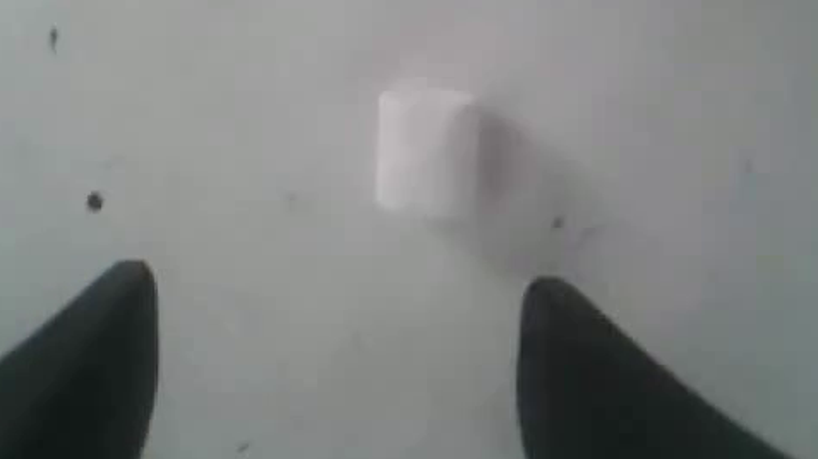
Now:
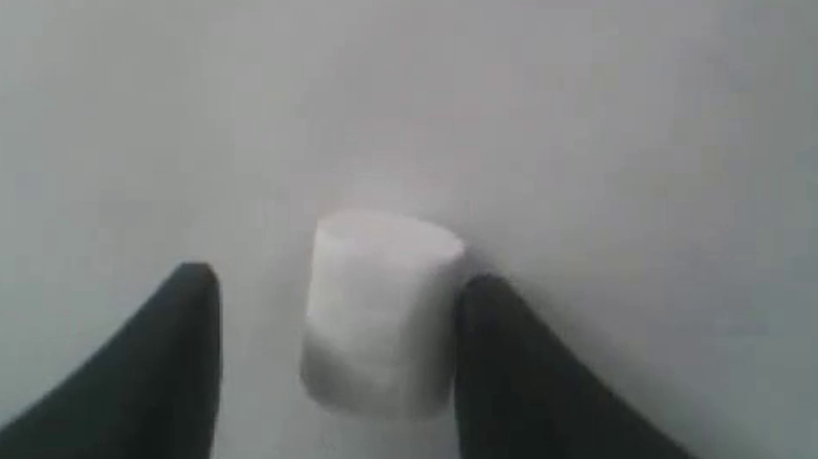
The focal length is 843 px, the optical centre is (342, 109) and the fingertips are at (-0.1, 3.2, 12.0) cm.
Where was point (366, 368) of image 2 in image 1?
[418, 179]
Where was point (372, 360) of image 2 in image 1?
[422, 173]
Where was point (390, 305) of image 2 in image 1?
[431, 136]
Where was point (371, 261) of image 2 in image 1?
[416, 110]
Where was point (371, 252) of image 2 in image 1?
[415, 105]
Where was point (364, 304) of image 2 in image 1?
[414, 138]
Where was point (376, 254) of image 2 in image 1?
[419, 105]
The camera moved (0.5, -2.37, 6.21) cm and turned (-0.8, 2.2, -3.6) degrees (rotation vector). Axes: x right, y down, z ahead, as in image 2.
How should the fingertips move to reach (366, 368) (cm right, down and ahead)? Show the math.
Same point in image 1: (418, 179)
Lens distortion: small
Corrected for the turn = (418, 179) rotated by (0.8, -2.2, 3.6) degrees = (381, 171)
Parallax in y = 171 − 368 = -197 px
Pixels from centre = 171 − 109 = 62 px
Depth = (focal length × move down − pixels from centre × move ahead) ÷ parallax = (843 × (-2.37) − 62 × 6.21) ÷ (-197) = (-1997.91 − 385.02) ÷ (-197) = -2382.93 ÷ (-197) = 12.1 cm
Right of the camera = (x − centre x) × depth ÷ focal length = (366 − 342) × 12.1 ÷ 843 = 0.3 cm
Down from the camera = (y − centre y) × depth ÷ focal length = (368 − 109) × 12.1 ÷ 843 = 3.7 cm
Offset = (right, down, depth) − fingertips = (0.3, 3.7, 12.1) − (-0.1, 3.2, 12.0) = (0.4, 0.5, 0.1) cm
Between the fingers? yes
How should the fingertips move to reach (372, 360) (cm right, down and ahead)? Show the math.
Same point in image 1: (422, 173)
Lens distortion: small
Corrected for the turn = (422, 173) rotated by (0.8, -2.2, 3.6) degrees = (386, 165)
Parallax in y = 165 − 360 = -195 px
Pixels from centre = 165 − 109 = 56 px
Depth = (focal length × move down − pixels from centre × move ahead) ÷ parallax = (843 × (-2.37) − 56 × 6.21) ÷ (-195) = (-1997.91 − 347.76) ÷ (-195) = -2345.67 ÷ (-195) = 12.0 cm
Right of the camera = (x − centre x) × depth ÷ focal length = (372 − 342) × 12.0 ÷ 843 = 0.4 cm
Down from the camera = (y − centre y) × depth ÷ focal length = (360 − 109) × 12.0 ÷ 843 = 3.6 cm
Offset = (right, down, depth) − fingertips = (0.4, 3.6, 12.0) − (-0.1, 3.2, 12.0) = (0.5, 0.4, 0.0) cm
Between the fingers? yes
